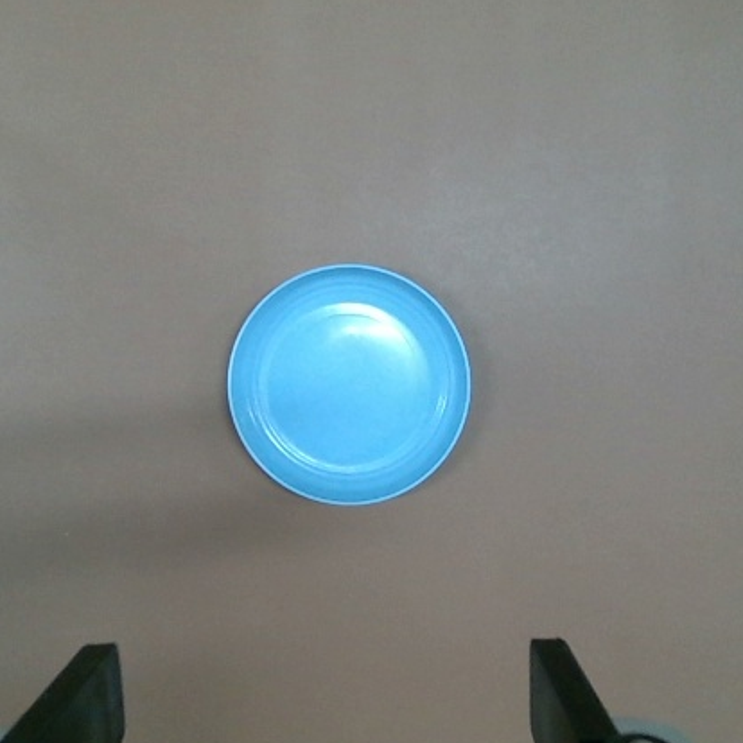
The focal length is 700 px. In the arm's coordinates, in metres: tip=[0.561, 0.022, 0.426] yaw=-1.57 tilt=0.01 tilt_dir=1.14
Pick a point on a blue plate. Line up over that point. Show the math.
Blue plate: pixel (347, 384)
Going straight down, the gripper lands at: (362, 412)
Offset right in the image ≈ -0.012 m
Offset up in the image ≈ 0.023 m
Image right, in the arm's axes = (cos(yaw), sin(yaw)) = (cos(-1.57), sin(-1.57)) = (0.001, -1.000)
Image up, in the arm's axes = (-sin(yaw), cos(yaw)) = (1.000, 0.001)
Move = offset right × image right + offset up × image up = -0.012 × (0.001, -1.000) + 0.023 × (1.000, 0.001) = (0.023, 0.012) m
Goal = tip + move = (0.561, 0.022) + (0.023, 0.012) = (0.584, 0.034) m
Distance to move = √(0.023² + 0.012²) = 0.026 m
Lined up already (within 0.02 m)? 0.026 ≥ 0.02, so no
